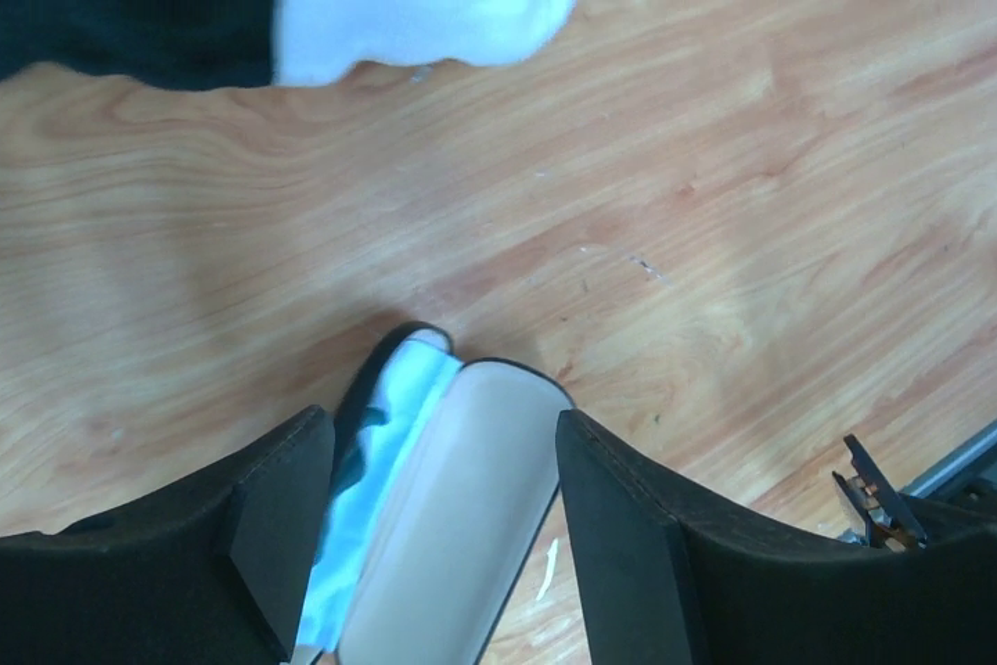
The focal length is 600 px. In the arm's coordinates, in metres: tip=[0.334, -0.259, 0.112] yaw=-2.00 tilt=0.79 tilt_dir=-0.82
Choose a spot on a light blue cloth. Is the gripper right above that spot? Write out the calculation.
Light blue cloth: pixel (418, 373)
Going straight down, the gripper lands at: (353, 344)
Error right in the picture ~ 0.022 m
Error up in the picture ~ -0.010 m
Picture right, in the arm's axes = (cos(yaw), sin(yaw)) = (cos(-2.00), sin(-2.00)) = (-0.416, -0.909)
Picture up, in the arm's axes = (-sin(yaw), cos(yaw)) = (0.909, -0.416)
Move = error right * picture right + error up * picture up = 0.022 * (-0.416, -0.909) + (-0.010) * (0.909, -0.416) = (-0.018, -0.016) m
Target = tip + move = (0.334, -0.259) + (-0.018, -0.016) = (0.316, -0.275) m
Distance to move = sqrt((-0.018)**2 + (-0.016)**2) = 0.024 m
Lined up (within 0.02 m)? 0.024 >= 0.02, so no
